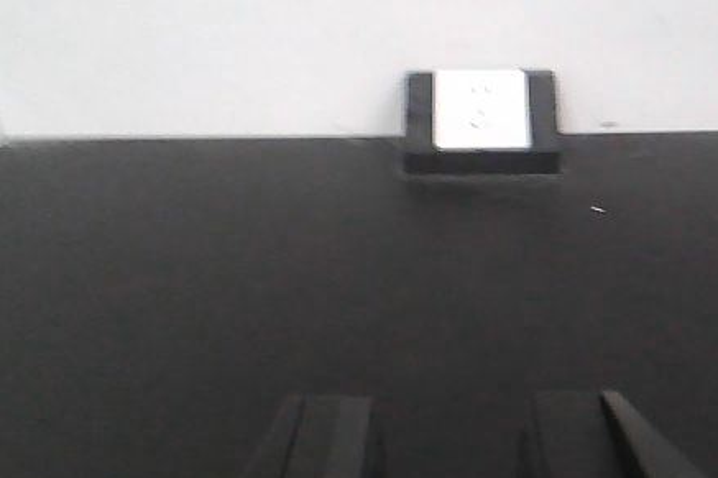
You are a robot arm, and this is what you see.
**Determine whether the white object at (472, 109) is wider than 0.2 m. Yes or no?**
No.

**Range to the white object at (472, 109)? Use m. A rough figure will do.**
0.77 m.

